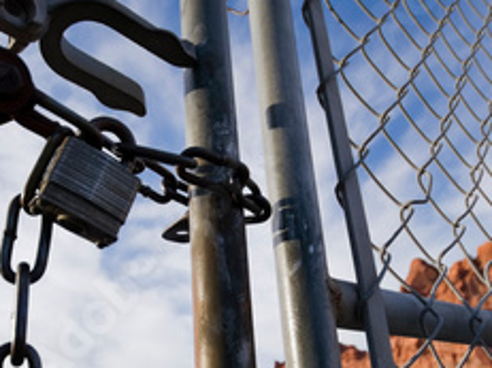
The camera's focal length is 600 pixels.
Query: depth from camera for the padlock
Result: About 0.272 m from the camera.
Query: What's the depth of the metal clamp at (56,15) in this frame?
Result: The depth is 0.326 m.
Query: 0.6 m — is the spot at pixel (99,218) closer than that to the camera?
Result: yep
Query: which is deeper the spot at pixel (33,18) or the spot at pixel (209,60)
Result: It would be the spot at pixel (209,60).
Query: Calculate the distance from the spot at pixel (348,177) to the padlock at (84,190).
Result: They're about 0.182 m apart.
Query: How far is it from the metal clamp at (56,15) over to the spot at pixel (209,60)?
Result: The distance is about 0.098 m.
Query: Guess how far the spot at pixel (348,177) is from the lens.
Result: Around 0.374 m.
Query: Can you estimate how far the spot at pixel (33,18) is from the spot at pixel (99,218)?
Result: The distance is about 0.116 m.
